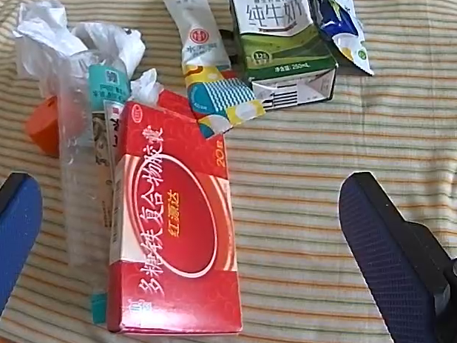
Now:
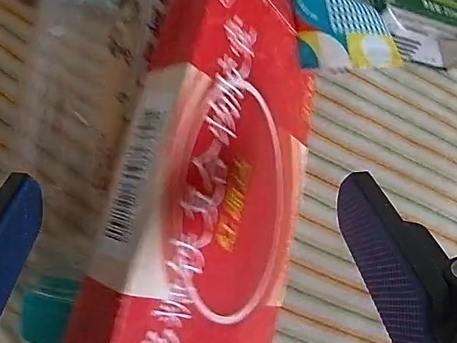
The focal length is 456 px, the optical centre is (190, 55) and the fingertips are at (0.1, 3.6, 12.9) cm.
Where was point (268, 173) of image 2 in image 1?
[195, 196]
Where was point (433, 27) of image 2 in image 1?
[296, 79]
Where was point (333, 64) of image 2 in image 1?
[221, 129]
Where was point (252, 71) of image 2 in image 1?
[165, 148]
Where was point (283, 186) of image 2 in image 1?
[210, 202]
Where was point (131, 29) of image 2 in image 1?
[104, 149]
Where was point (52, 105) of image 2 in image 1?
[79, 199]
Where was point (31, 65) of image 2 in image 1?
[64, 188]
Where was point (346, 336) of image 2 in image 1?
[298, 285]
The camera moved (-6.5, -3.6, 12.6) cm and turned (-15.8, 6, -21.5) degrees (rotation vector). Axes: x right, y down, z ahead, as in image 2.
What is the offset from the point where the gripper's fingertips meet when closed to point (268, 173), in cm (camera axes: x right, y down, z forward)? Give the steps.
Match in image 1: (195, 196)
Lens distortion: small
Corrected for the turn = (195, 196) rotated by (15.8, -6, 21.5) degrees = (121, 53)
Disparity in x = 121 − 268 = -147 px
Pixels from centre = 121 − 190 = -69 px
Depth = (focal length × move right − pixels from centre × move ahead) ÷ disparity = (456 × (-6.5) − (-69) × 12.6) ÷ (-147) = (-2964 − (-869.4)) ÷ (-147) = -2094.6 ÷ (-147) = 14.2 cm
Right of the camera = (x − centre x) × depth ÷ focal length = (268 − 190) × 14.2 ÷ 456 = 2.4 cm
Down from the camera = (y − centre y) × depth ÷ focal length = (173 − 55) × 14.2 ÷ 456 = 3.7 cm
Offset = (right, down, depth) − fingertips = (2.4, 3.7, 14.2) − (0.1, 3.6, 12.9) = (2.3, 0.1, 1.3) cm
Between the fingers? maybe
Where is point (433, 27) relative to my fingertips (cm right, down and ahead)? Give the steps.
Match in image 1: (296, 79)
Lens distortion: too large to triangulate
Depth ≈ 18.3 cm
Right of the camera ≈ 10.9 cm
Down from the camera ≈ -1.2 cm
Offset = (right, down, depth) − fingertips = (10.9, -1.2, 18.3) − (0.1, 3.6, 12.9) = (10.8, -4.8, 5.4) cm
Between the fingers? no
